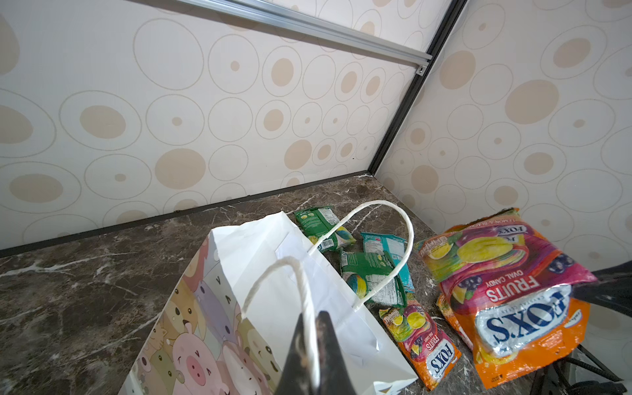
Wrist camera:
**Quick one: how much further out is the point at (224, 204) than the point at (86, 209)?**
Looks like 157 millimeters.

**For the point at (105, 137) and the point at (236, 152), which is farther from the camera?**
The point at (236, 152), by depth.

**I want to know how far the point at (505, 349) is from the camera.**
The depth is 206 millimeters.

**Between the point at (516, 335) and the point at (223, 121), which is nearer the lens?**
The point at (516, 335) is nearer the lens.

